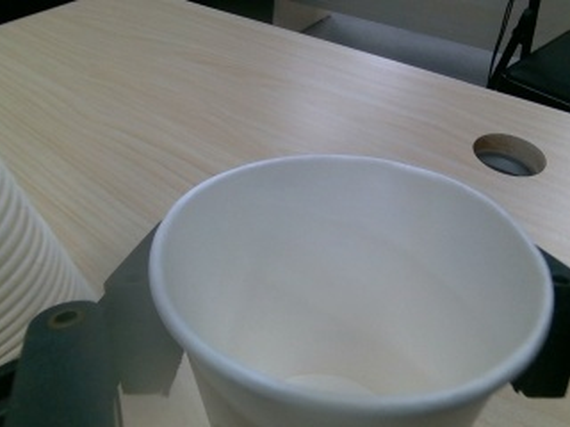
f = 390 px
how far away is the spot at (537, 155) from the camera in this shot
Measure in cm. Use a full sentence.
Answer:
From the lens, the spot at (537, 155) is about 28.2 centimetres away.
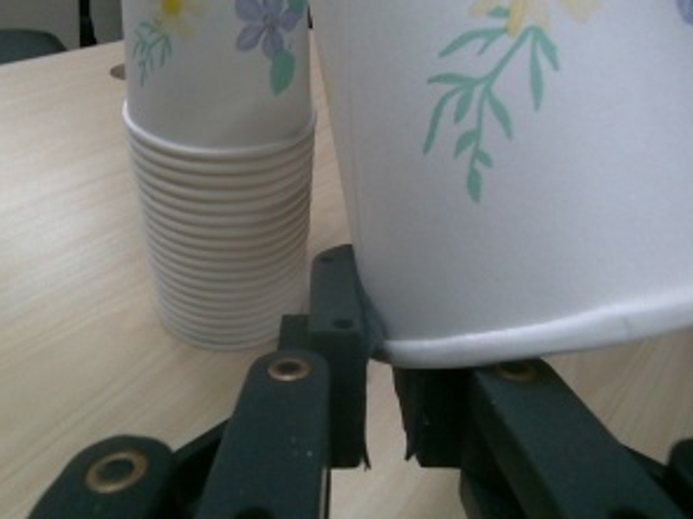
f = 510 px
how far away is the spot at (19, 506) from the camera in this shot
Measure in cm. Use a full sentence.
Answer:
From the lens, the spot at (19, 506) is about 16.8 centimetres away.
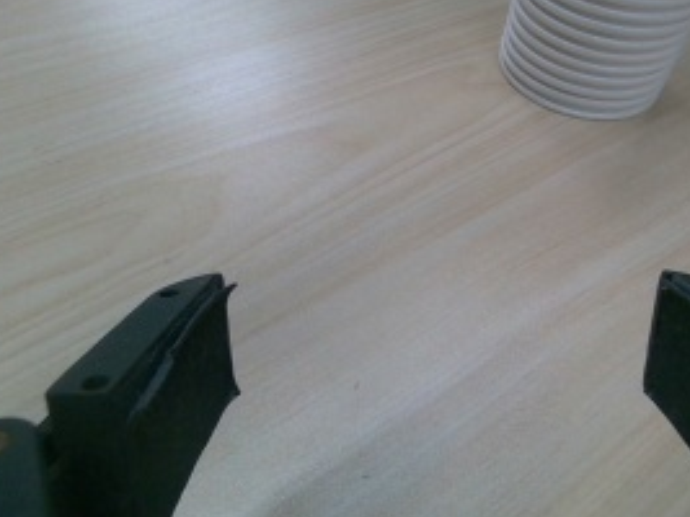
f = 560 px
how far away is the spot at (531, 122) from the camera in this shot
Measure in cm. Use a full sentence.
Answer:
From the lens, the spot at (531, 122) is about 22.5 centimetres away.
